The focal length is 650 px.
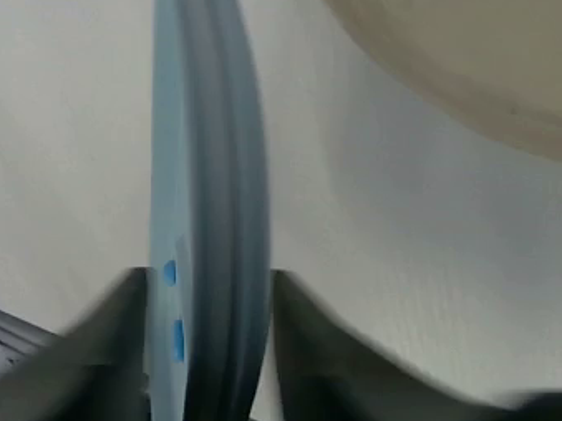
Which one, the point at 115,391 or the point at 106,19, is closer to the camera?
the point at 115,391

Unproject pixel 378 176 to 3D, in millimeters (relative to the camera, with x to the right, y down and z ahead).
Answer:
(39, -14, 267)

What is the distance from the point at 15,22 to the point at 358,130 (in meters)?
0.23

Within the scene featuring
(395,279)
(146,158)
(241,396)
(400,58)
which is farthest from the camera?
(146,158)

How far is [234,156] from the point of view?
0.355ft

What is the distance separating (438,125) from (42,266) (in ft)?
1.30

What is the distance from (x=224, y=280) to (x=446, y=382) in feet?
0.74

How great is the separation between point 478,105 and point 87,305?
389 millimetres

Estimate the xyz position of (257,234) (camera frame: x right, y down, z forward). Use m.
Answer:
(-0.004, 0.004, 0.111)

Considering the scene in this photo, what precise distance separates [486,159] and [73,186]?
28.3 cm

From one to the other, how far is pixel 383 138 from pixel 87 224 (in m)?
0.26

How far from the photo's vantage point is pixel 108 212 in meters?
0.41

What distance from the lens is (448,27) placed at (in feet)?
0.69

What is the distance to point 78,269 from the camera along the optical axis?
1.606 feet

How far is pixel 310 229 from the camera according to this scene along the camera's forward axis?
0.31 metres

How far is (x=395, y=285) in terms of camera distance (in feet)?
0.97

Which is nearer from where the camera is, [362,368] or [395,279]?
[362,368]

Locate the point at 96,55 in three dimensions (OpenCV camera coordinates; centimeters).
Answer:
(-9.7, -8.2, 33.5)

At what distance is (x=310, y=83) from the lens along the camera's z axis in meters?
0.26

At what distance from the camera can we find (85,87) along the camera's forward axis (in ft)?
1.17

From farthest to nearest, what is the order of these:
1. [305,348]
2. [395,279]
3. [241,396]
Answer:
[395,279] → [241,396] → [305,348]

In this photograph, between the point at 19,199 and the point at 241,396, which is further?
the point at 19,199

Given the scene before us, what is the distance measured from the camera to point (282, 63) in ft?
0.87
